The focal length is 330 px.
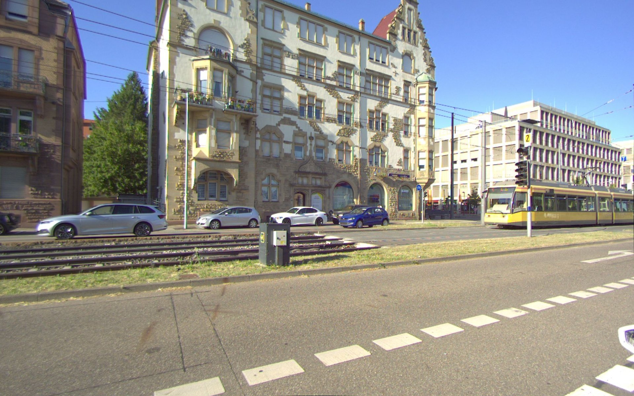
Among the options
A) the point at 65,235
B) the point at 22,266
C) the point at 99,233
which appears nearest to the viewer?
the point at 22,266

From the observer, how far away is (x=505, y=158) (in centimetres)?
7039

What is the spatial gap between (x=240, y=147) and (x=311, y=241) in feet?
50.8

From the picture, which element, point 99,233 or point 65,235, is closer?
point 65,235

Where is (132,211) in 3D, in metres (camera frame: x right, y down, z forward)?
(-8.10, 0.44, 14.13)

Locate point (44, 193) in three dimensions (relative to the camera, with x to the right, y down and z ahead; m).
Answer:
(-16.76, -0.39, 19.82)

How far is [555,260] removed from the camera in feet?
27.7

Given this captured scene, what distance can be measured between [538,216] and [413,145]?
16385 millimetres

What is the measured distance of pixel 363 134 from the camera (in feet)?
109

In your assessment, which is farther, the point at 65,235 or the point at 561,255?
the point at 65,235

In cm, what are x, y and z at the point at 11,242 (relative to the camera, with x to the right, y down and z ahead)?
(-1008, 131, 1063)

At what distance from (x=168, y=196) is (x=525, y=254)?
72.0 ft

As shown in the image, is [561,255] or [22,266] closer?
[22,266]

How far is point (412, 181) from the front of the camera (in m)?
36.8

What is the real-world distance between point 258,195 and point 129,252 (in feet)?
59.6

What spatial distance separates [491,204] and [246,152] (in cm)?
1939

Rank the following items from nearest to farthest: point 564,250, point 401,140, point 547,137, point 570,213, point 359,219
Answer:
1. point 564,250
2. point 359,219
3. point 570,213
4. point 401,140
5. point 547,137

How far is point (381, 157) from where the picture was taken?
1370 inches

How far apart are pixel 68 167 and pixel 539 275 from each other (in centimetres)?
2783

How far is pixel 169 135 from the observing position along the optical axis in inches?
923

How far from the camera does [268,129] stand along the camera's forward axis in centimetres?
2793

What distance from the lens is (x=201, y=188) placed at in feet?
82.5

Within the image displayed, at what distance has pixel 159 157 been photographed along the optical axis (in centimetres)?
2652
